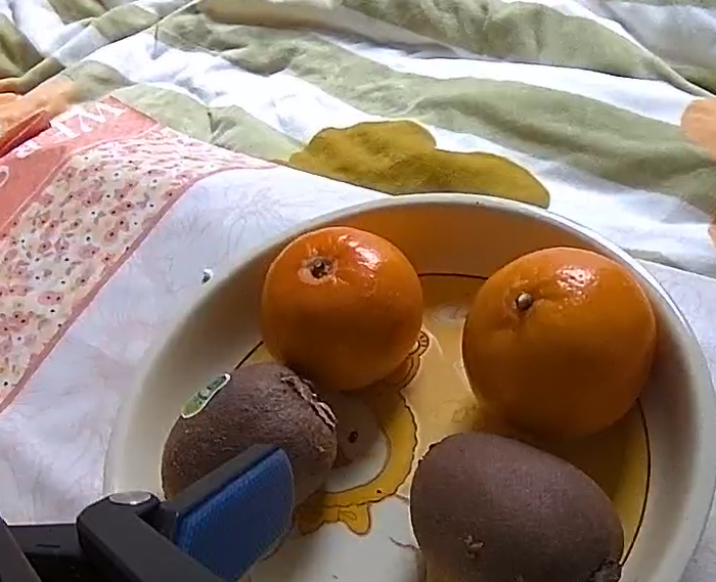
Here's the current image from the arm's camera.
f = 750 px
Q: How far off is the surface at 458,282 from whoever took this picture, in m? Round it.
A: About 0.30 m
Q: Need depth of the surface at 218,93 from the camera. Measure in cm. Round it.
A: About 84 cm
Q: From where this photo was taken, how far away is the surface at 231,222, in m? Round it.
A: About 0.37 m
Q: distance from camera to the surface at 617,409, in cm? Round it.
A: About 22 cm
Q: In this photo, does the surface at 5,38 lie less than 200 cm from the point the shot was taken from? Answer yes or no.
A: Yes
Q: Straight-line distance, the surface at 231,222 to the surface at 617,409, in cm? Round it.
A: About 22 cm
